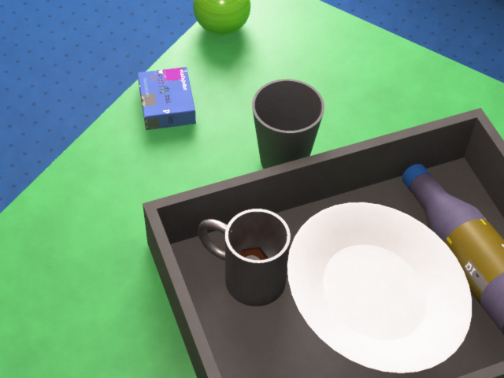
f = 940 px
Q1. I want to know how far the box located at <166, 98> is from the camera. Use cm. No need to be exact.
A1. 113 centimeters

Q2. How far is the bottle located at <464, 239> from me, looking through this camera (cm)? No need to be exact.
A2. 97 centimeters

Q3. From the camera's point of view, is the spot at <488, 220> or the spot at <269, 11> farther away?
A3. The spot at <269, 11>

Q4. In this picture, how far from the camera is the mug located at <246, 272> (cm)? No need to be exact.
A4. 94 centimeters

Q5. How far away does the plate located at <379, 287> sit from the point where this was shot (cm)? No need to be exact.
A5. 94 centimeters

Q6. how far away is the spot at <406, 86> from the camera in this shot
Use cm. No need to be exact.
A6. 119 centimeters

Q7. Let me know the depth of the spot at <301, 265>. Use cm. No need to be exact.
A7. 92 centimeters

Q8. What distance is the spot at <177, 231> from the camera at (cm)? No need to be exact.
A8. 102 centimeters

